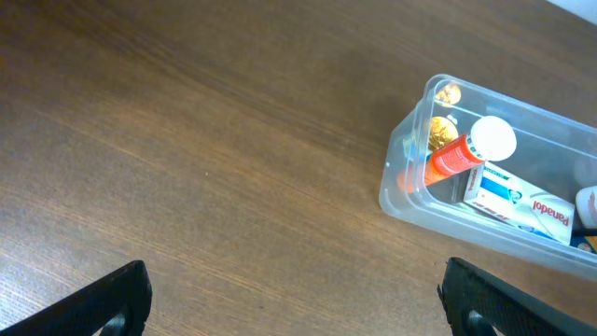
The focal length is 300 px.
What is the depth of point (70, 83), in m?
0.320
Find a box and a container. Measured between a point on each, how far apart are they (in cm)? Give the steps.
Box: pixel (500, 194), depth: about 34.6 cm
Container: pixel (552, 161), depth: about 36.7 cm
Gap in the image plane: about 8.7 cm
Depth gap = 36.7 - 34.6 = 2.1 cm
Straight-line distance = sqrt(gap in the image plane^2 + depth gap^2) = sqrt(8.7^2 + 2.1^2) = 8.9 cm
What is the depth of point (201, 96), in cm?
34.5
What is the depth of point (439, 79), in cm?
28.5
